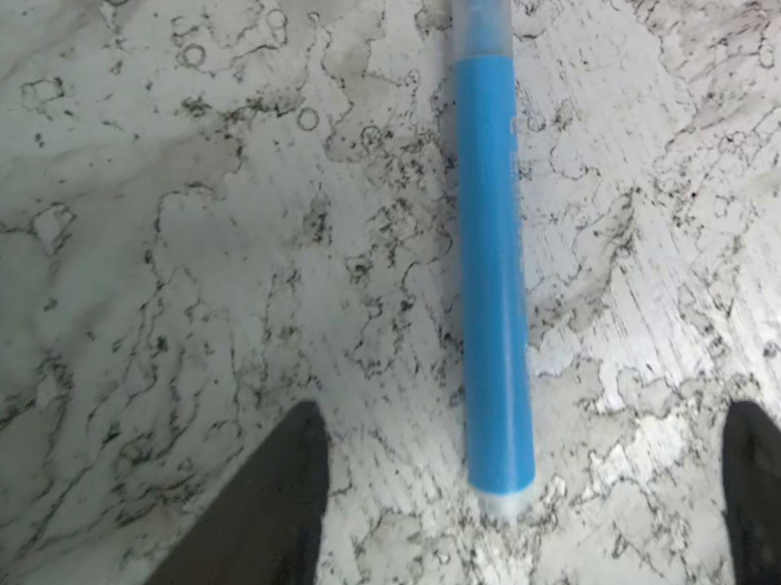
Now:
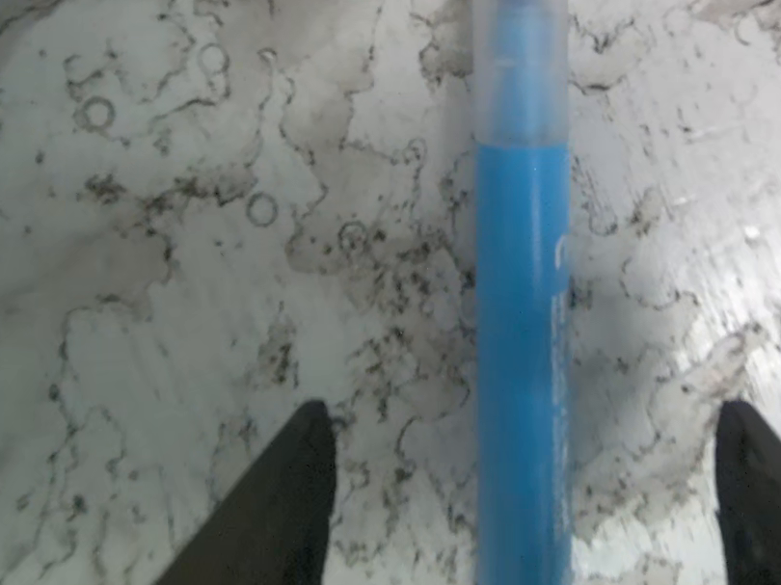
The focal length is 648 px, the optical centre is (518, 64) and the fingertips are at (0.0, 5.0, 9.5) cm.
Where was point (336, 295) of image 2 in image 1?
[358, 177]
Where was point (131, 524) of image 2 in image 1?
[202, 357]
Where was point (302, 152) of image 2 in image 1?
[336, 80]
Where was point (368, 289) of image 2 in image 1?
[381, 172]
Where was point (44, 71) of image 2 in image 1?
[157, 27]
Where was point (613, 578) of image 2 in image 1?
[556, 374]
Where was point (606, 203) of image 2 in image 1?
[537, 110]
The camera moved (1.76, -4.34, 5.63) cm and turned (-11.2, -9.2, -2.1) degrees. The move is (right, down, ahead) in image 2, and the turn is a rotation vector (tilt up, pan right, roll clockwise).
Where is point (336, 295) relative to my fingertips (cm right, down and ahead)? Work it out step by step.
In image 1: (358, 177)
Lens distortion: small
With the camera's turn undone = (358, 177) rotated by (11.2, 9.2, 2.1) degrees = (465, 44)
Parallax in y = 44 - 295 = -251 px
Pixels from centre = 44 - 64 = -20 px
Depth = (focal length * move down - pixels from centre * move ahead) / parallax = (648 * (-4.34) - (-20) * 5.63) / (-251) = (-2812.32 - (-112.6)) / (-251) = -2699.72 / (-251) = 10.8 cm
Right of the camera: about -3.0 cm
Down from the camera: about 3.6 cm
Offset = (right, down, depth) - fingertips = (-3.0, 3.6, 10.8) - (0.0, 5.0, 9.5) = (-3.0, -1.4, 1.3) cm
Between the fingers? no
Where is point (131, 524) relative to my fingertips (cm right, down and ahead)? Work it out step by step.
In image 1: (202, 357)
Lens distortion: small
With the camera's turn undone = (202, 357) rotated by (11.2, 9.2, 2.1) degrees = (330, 194)
Parallax in y = 194 - 524 = -330 px
Pixels from centre = 194 - 64 = 130 px
Depth = (focal length * move down - pixels from centre * move ahead) / parallax = (648 * (-4.34) - 130 * 5.63) / (-330) = (-2812.32 - 731.9) / (-330) = -3544.22 / (-330) = 10.7 cm
Right of the camera: about -6.4 cm
Down from the camera: about 7.1 cm
Offset = (right, down, depth) - fingertips = (-6.4, 7.1, 10.7) - (0.0, 5.0, 9.5) = (-6.4, 2.1, 1.2) cm
Between the fingers? no
